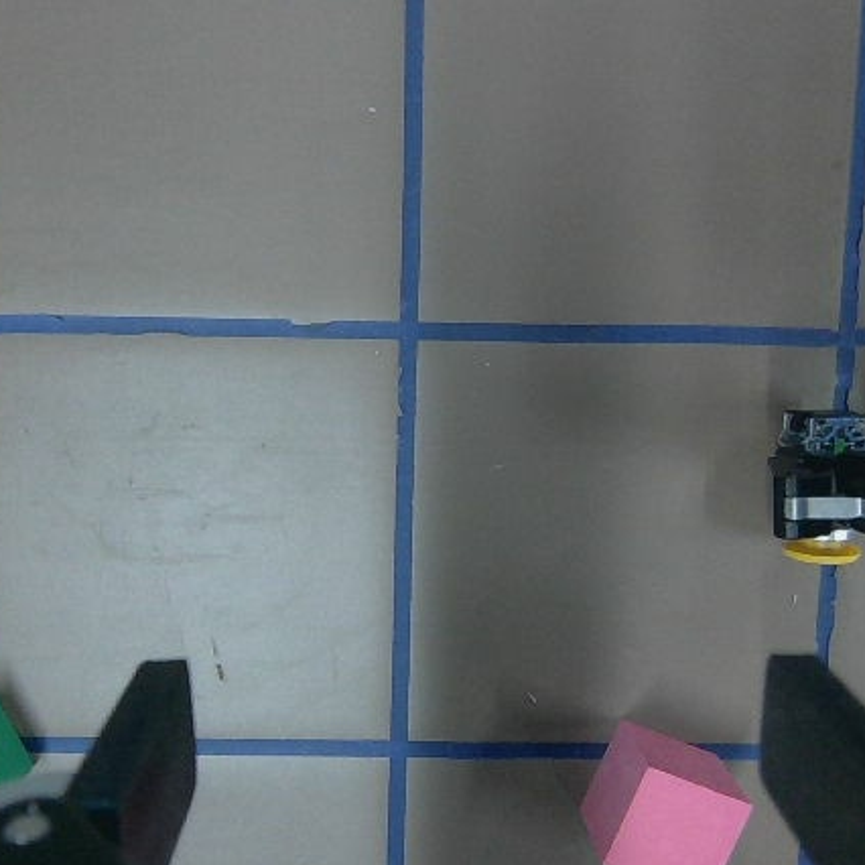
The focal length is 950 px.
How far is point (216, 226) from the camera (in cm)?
50.3
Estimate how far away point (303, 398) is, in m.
0.515
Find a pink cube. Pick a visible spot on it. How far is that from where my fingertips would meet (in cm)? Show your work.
Where the fingertips would meet: at (476, 676), depth ≈ 15.9 cm
Pink cube: at (664, 809), depth ≈ 47.8 cm
Ahead = object depth − fingertip depth = 47.8 − 15.9 = 31.9 cm
Right of the fingertips ≈ 11.8 cm
Down from the fingertips ≈ 14.5 cm
Total distance = √(ahead² + right² + down²) = √(31.9² + 11.8² + 14.5²) = 37.0 cm
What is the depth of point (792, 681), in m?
0.133
